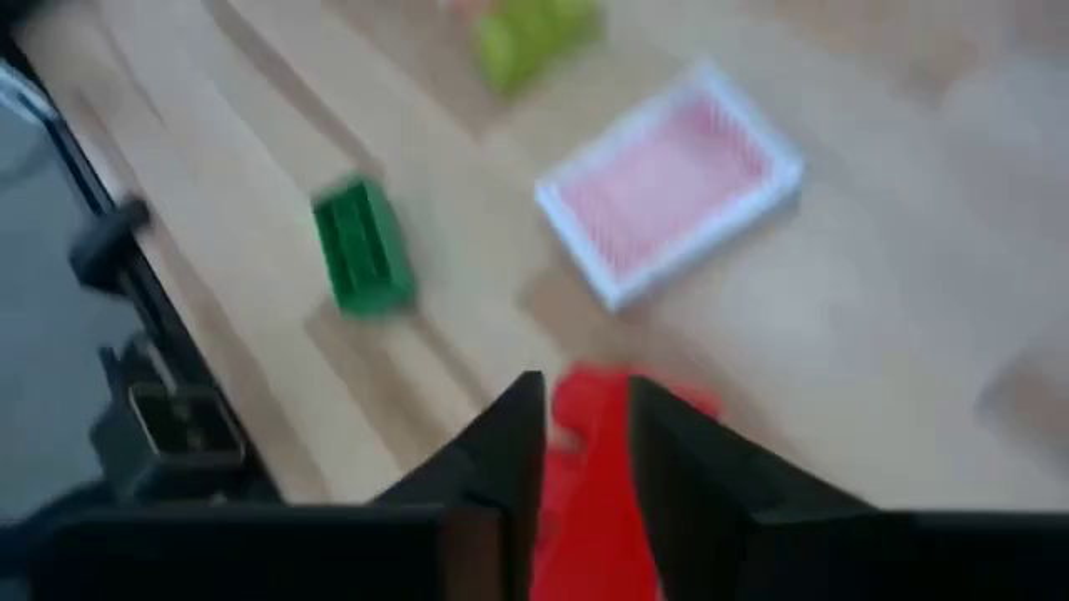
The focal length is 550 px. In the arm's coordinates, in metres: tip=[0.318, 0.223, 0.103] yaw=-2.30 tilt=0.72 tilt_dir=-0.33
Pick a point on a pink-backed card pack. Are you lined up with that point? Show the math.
Pink-backed card pack: pixel (692, 167)
Going straight down, the gripper lands at: (656, 430)
Error right in the image ≈ 0.023 m
Error up in the image ≈ 0.101 m
Image right, in the arm's axes = (cos(yaw), sin(yaw)) = (cos(-2.30), sin(-2.30)) = (-0.666, -0.746)
Image up, in the arm's axes = (-sin(yaw), cos(yaw)) = (0.746, -0.666)
Move = error right * image right + error up * image up = 0.023 * (-0.666, -0.746) + 0.101 * (0.746, -0.666) = (0.060, -0.084) m
Target = tip + move = (0.318, 0.223) + (0.060, -0.084) = (0.378, 0.139) m
Distance to move = sqrt(0.060^2 + (-0.084)^2) = 0.103 m
Lined up (within 0.02 m)? 0.103 >= 0.02, so no
